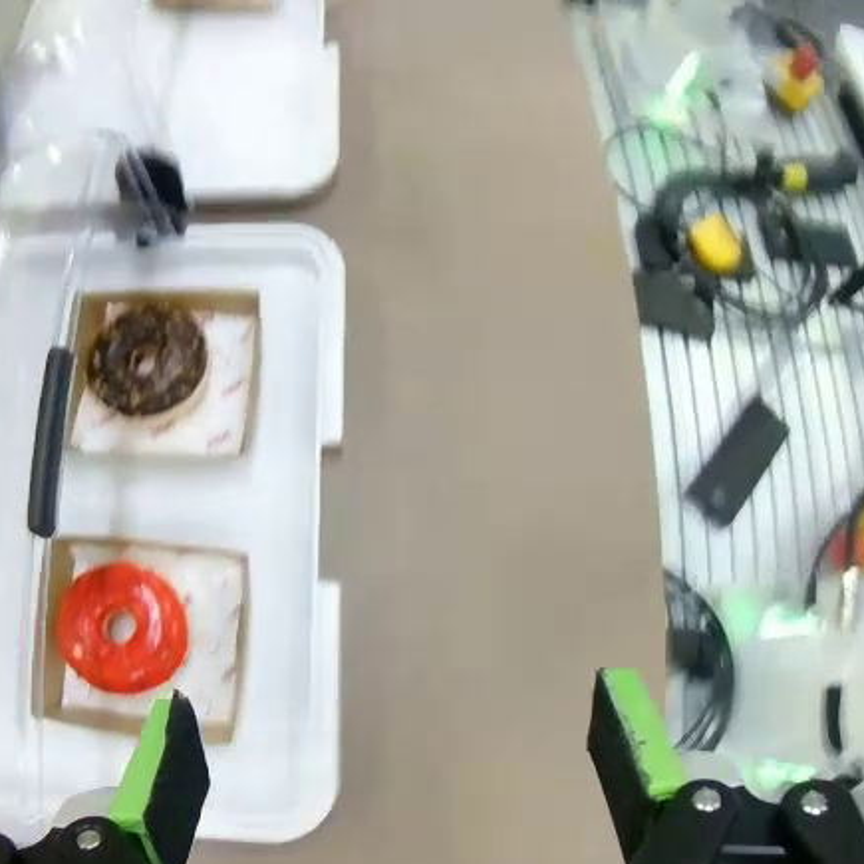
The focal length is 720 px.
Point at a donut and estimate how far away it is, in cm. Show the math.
Position in the image: (130, 666)
Opposite edges: (122, 563), (122, 694)
Apparent size = 694 - 563 = 131 px
Real size ~ 8.9 cm
Depth = focal length * real size / apparent size = 720 * 8.9 / 131 = 48.9 cm
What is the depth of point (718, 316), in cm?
70.6
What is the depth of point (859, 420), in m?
0.685
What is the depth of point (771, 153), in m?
0.719
